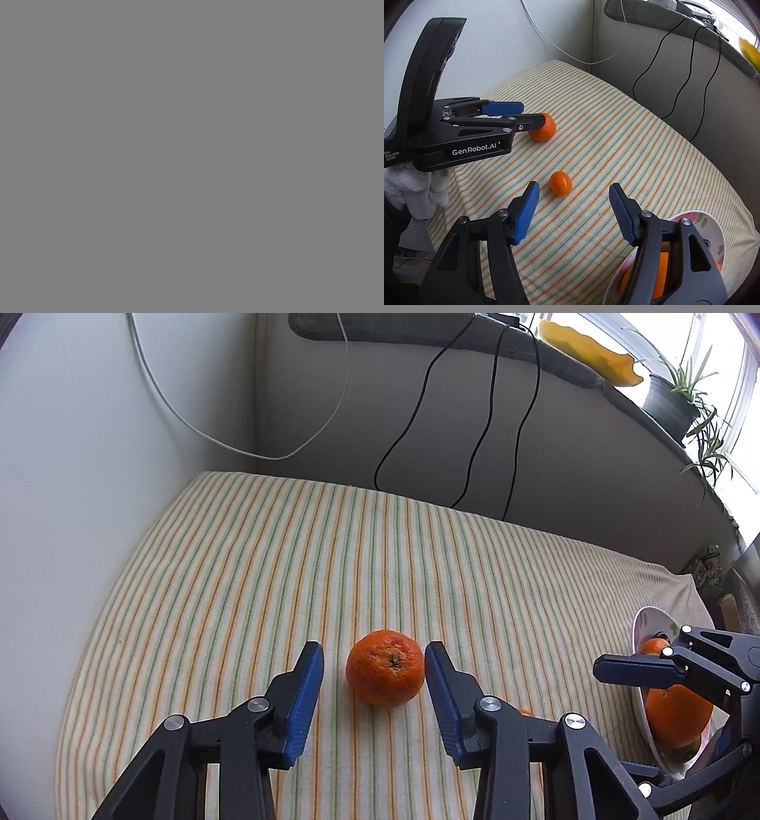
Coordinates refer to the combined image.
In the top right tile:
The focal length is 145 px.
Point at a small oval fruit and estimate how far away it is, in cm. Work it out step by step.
Position in the image: (561, 183)
Edge pixels: (552, 173), (568, 194)
Size in pixels = √((568 - 552)² + (194 - 173)²) = 26 px
Physical size ≈ 2.8 cm
Depth = focal length × physical size / size in pixels = 145 × 2.8 / 26 = 15.6 cm
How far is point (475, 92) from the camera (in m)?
0.25
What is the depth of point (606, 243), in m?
0.13
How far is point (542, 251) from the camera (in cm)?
12.2
